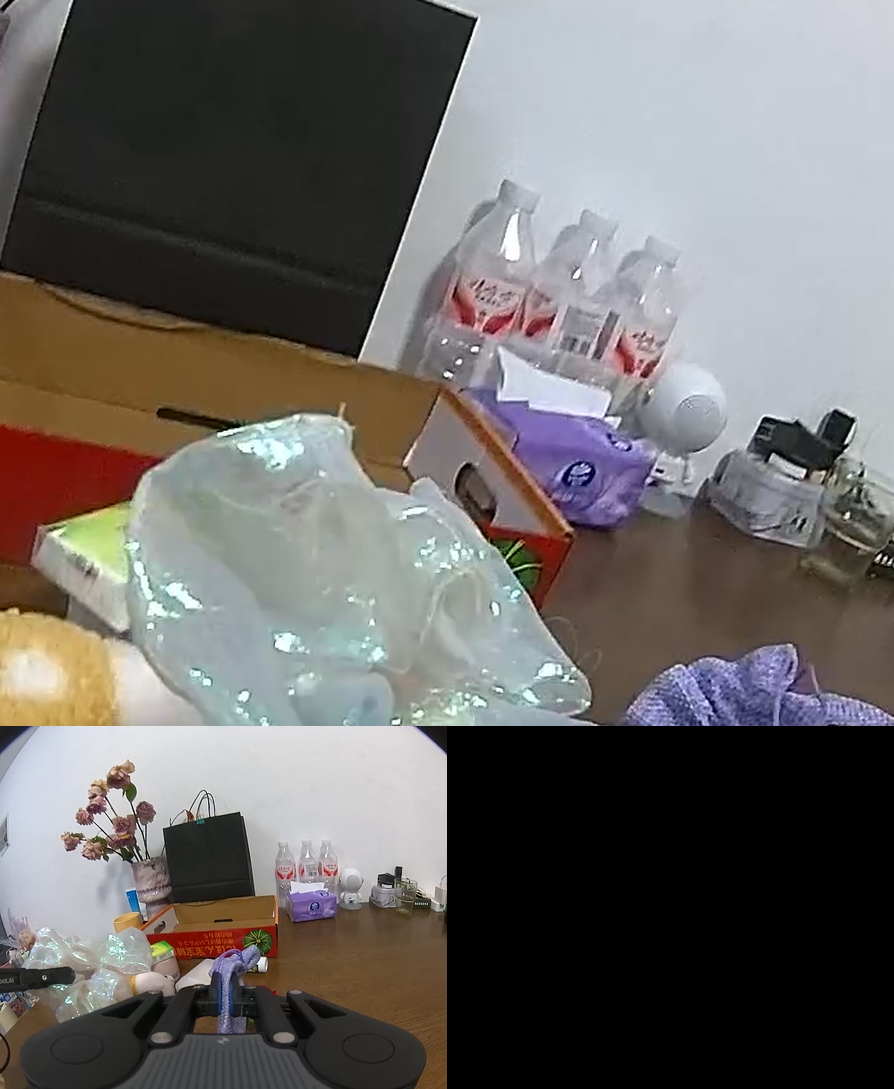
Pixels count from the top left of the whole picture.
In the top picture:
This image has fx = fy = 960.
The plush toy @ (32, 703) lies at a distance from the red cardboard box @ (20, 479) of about 6.3 inches.
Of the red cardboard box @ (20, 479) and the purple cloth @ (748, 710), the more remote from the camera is the red cardboard box.
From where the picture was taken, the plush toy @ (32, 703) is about 9.8 inches away.
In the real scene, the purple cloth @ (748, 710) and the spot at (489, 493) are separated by 12.6 inches, point to point.
